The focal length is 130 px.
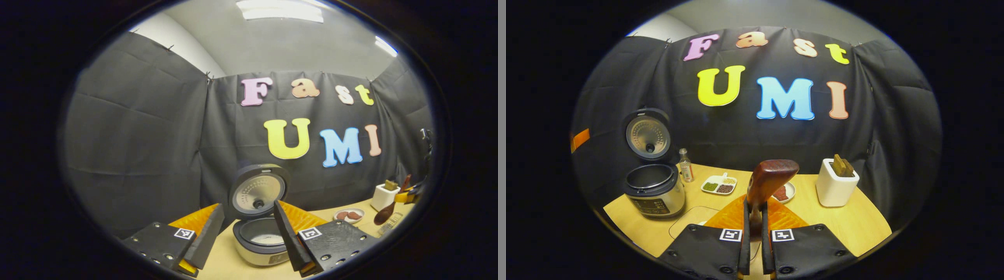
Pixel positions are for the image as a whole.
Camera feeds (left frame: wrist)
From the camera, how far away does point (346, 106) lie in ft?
2.769

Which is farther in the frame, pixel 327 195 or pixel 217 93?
pixel 217 93

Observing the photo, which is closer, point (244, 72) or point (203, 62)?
point (203, 62)

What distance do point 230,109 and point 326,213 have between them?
3.942ft

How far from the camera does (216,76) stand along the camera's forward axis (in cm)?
233.2

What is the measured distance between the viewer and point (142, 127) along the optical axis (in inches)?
20.48

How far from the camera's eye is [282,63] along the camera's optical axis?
7.230ft

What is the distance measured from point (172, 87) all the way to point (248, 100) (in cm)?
66.4

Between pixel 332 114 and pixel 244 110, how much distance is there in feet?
2.551

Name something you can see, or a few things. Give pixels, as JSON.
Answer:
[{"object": "plate", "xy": [349, 215]}, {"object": "cooker", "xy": [261, 245]}, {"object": "holder", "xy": [383, 196]}, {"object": "table", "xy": [221, 264]}]

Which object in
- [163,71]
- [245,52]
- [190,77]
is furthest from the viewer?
[245,52]

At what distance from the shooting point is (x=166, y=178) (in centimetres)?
63.4

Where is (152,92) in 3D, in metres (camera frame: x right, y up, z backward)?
(-0.632, 0.362, -0.563)

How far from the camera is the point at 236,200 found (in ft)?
1.270

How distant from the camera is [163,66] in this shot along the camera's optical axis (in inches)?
23.62

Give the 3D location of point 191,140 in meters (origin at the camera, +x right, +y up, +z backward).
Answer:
(-0.468, 0.010, -0.941)

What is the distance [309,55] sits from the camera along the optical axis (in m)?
1.729

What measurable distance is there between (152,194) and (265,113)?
105.1 centimetres
